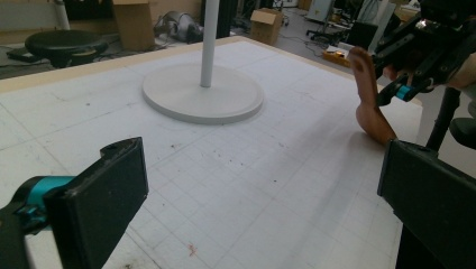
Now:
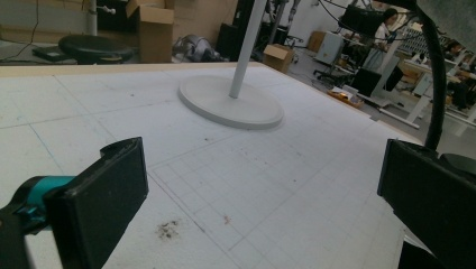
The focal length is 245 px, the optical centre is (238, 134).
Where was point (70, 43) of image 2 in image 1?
[38, 42]
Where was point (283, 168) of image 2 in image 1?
[262, 167]
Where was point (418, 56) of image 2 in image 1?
[415, 0]
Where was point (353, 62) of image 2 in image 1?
[347, 15]
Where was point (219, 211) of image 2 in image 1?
[183, 239]
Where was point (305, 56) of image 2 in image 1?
[296, 16]
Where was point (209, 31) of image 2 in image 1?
[191, 4]
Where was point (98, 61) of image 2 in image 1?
[71, 57]
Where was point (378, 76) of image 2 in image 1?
[375, 28]
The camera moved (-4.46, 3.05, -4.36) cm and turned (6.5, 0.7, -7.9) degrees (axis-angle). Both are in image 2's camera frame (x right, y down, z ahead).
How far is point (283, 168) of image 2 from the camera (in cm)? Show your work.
Match in image 1: (262, 167)
Lens distortion: small
With the camera's turn undone = (262, 167) rotated by (-6.5, -0.7, 7.9) degrees = (253, 199)
Shift in y = 199 - 168 = 31 px
Pixels from centre = 199 - 134 = 65 px
Depth = (focal length * move down - pixels from centre * move ahead) / shift = (245 * 3.05 - 65 * (-4.36)) / 31 = (747.25 - (-283.4)) / 31 = 1030.65 / 31 = 33.2 cm
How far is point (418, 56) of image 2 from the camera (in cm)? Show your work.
Match in image 1: (415, 0)
Lens distortion: small
With the camera's turn undone = (415, 0) rotated by (-6.5, -0.7, 7.9) degrees = (416, 58)
Shift in x = 416 - 418 = -2 px, too small to triangulate
Depth by eye: about 303.8 cm
